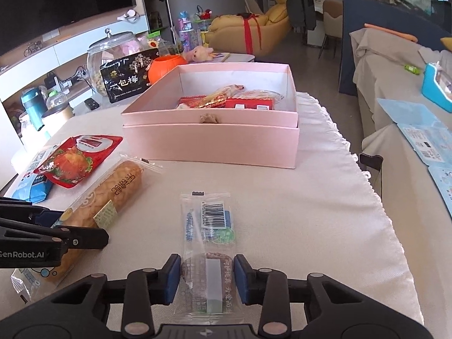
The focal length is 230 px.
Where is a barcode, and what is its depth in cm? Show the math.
Pixel: (212, 212)
Opposite edges: (201, 216), (225, 215)
Span in the image = sqrt((225 - 201)**2 + (216 - 215)**2) = 24 px
True span ~ 1.7 cm
Depth = focal length * true span / span in the image = 230 * 1.7 / 24 = 16.3 cm
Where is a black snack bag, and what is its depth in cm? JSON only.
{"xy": [125, 75], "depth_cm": 74.8}
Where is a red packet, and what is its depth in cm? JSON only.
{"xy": [74, 160], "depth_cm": 28.6}
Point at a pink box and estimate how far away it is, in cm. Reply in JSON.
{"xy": [158, 132], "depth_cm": 24.5}
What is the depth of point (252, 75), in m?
0.341
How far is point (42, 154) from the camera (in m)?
0.323
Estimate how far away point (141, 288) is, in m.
0.079
